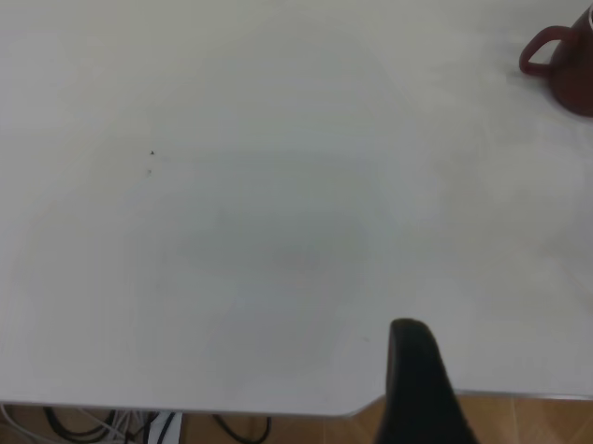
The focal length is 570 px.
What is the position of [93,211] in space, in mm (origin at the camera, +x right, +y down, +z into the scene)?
(-189, -9, 537)

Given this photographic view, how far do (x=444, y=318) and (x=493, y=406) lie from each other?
1083 mm

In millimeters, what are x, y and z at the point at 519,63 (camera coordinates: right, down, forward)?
(226, -161, 585)

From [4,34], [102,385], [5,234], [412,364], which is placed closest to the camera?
[412,364]

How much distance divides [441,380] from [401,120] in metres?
0.511

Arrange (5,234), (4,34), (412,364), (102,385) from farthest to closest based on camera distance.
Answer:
(4,34), (5,234), (102,385), (412,364)

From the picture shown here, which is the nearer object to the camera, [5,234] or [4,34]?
[5,234]

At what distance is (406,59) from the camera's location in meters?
0.618

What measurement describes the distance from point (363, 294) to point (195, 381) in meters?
0.159

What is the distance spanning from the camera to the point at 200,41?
0.626 meters

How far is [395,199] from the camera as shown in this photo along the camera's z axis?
1.785 ft

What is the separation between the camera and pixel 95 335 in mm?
487

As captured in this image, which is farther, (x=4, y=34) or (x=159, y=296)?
(x=4, y=34)

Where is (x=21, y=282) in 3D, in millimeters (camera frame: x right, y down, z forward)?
(-239, 53, 507)

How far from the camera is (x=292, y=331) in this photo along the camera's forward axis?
0.488 metres

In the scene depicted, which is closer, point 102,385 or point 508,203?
point 102,385

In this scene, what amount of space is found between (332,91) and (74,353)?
35.2 cm

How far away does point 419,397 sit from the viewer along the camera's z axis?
91 mm

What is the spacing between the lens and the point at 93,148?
567 mm

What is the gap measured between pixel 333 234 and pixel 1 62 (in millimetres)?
396

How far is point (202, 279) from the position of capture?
0.509 metres

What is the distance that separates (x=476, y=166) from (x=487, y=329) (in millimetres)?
162

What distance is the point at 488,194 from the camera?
0.546 metres
